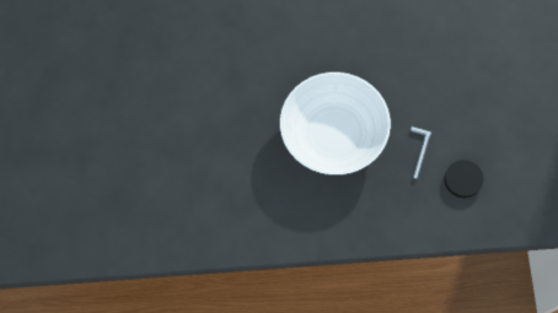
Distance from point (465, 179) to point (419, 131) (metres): 0.103
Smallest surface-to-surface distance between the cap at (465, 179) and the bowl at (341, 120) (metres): 0.105
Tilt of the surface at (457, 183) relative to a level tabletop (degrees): 1
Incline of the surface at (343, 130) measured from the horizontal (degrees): 0
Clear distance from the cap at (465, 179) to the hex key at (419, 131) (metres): 0.038
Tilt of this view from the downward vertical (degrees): 20
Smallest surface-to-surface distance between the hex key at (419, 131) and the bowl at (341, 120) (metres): 0.049
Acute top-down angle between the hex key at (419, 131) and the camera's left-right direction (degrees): 72
